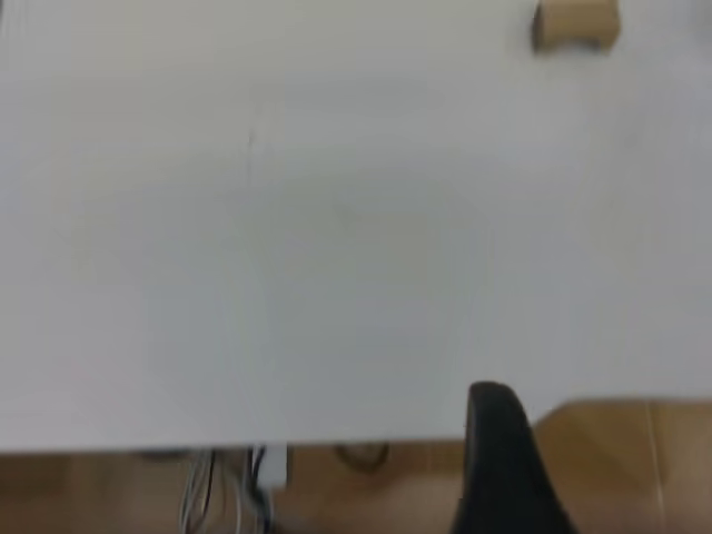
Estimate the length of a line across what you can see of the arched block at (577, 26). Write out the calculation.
Actual size ≈ 6.2 cm
Edge pixels: (532, 26), (620, 26)
Size in pixels = 620 - 532 = 88 px
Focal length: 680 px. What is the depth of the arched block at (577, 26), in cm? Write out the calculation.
Depth = focal length · actual size / size in pixels = 680 · 6.2 / 88 = 47.9 cm
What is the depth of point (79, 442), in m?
0.44
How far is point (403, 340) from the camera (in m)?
0.46
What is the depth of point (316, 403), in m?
0.45
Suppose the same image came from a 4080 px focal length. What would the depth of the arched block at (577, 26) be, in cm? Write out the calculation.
Depth = focal length · actual size / size in pixels = 4080 · 6.2 / 88 = 287.5 cm
